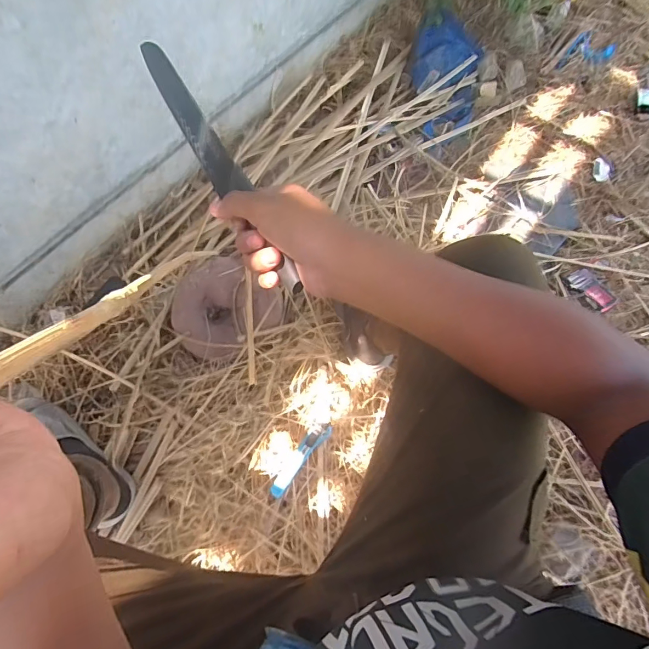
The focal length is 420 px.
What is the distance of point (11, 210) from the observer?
73.0 centimetres

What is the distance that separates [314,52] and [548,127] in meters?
0.642

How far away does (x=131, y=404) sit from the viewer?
782mm

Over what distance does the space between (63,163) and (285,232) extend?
2.226 ft

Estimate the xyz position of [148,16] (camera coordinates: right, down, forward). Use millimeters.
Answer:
(-302, -528, 718)

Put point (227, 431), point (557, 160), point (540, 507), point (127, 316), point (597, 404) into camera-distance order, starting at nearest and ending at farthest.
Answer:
point (597, 404), point (540, 507), point (227, 431), point (127, 316), point (557, 160)

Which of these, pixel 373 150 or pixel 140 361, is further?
pixel 373 150

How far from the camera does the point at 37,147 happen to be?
0.707 metres

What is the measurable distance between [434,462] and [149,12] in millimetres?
841

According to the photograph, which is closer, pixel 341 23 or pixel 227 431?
pixel 227 431

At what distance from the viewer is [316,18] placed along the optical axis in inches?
41.38

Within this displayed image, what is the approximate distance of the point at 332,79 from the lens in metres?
1.115

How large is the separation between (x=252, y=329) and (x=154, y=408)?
0.247 meters

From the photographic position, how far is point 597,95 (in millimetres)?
1081

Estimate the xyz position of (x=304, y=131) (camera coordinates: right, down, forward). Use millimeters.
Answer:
(-50, -485, 1054)

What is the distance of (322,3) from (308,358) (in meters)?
0.899

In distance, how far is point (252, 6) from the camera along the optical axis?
880 mm

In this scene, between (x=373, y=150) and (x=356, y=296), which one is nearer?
(x=356, y=296)

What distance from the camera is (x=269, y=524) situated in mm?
671

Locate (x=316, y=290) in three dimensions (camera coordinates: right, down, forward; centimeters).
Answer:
(-0.6, -2.7, 32.9)

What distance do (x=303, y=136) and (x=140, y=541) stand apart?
944 mm

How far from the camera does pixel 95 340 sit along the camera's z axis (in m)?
0.875

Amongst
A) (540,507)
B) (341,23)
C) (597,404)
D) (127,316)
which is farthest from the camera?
(341,23)
